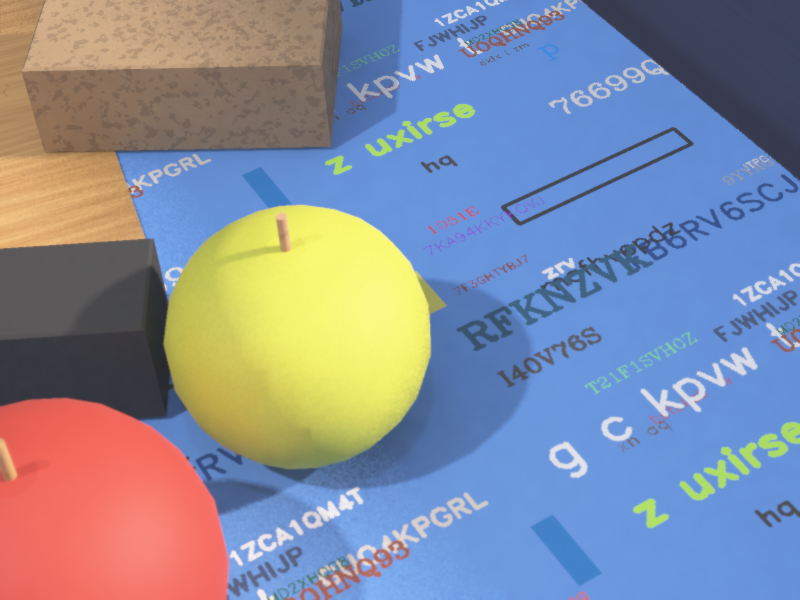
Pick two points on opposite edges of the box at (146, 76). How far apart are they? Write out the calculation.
Physical size ≈ 9.4 cm
Edge pixels: (23, 76), (337, 76)
Apparent size = 337 − 23 = 314 px
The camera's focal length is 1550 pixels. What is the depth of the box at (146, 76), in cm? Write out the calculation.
Depth = focal length × physical size ÷ apparent size = 1550 × 9.4 ÷ 314 = 46.4 cm
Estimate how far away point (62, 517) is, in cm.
29.6
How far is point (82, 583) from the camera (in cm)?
29.2
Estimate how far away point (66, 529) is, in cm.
29.5
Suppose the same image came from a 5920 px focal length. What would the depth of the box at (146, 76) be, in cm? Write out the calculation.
Depth = focal length × physical size ÷ apparent size = 5920 × 9.4 ÷ 314 = 177.2 cm
